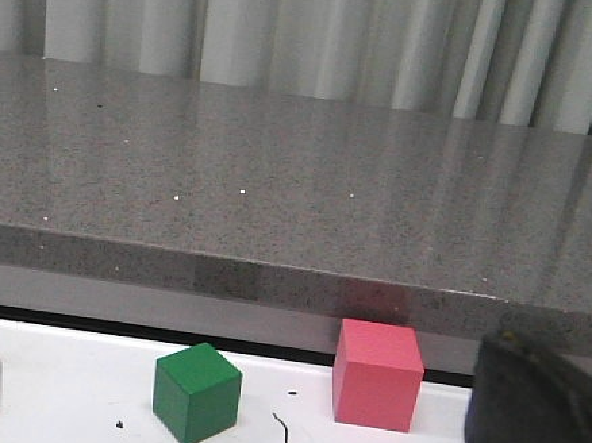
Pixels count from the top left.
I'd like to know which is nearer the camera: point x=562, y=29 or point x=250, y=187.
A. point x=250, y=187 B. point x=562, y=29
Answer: A.
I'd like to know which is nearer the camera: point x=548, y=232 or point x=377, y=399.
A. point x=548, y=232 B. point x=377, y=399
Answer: B.
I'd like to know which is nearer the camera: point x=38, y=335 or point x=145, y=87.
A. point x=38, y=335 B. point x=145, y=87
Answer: A.
